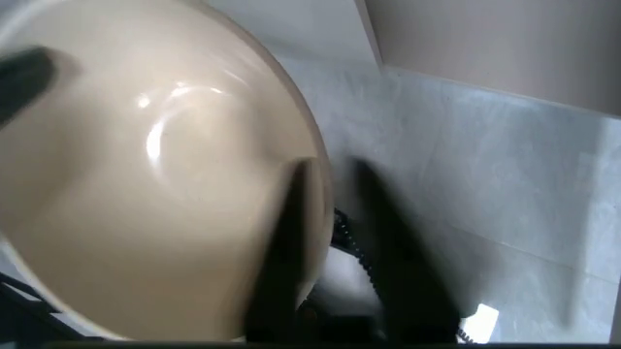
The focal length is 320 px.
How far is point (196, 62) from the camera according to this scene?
0.144 m

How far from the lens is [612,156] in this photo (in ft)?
1.810

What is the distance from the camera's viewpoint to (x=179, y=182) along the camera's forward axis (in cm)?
17.1

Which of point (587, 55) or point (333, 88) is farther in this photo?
point (333, 88)

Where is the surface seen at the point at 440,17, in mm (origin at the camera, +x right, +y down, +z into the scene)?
(219, -262, 527)

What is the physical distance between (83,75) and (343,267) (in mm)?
406

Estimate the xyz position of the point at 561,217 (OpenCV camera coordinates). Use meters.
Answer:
(0.467, 0.082, 0.582)

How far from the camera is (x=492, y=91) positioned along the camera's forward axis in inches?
20.25

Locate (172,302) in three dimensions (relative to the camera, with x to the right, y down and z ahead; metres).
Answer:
(-0.063, 0.060, 0.145)

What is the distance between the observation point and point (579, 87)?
0.468 metres

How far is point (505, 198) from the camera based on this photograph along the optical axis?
614mm

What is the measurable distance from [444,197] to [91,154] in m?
0.629

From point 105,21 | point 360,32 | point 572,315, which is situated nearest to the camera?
point 105,21

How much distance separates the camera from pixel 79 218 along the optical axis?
0.148 meters

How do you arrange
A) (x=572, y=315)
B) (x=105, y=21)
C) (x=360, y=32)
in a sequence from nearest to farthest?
(x=105, y=21)
(x=360, y=32)
(x=572, y=315)

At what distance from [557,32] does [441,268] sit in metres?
0.465

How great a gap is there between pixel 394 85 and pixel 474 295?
1.525ft

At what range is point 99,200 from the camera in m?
0.155

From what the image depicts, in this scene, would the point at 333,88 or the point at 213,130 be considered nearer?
the point at 213,130

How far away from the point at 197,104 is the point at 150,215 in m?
0.064

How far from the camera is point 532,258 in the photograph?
603mm

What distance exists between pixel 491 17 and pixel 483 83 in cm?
10.3

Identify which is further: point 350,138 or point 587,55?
point 350,138
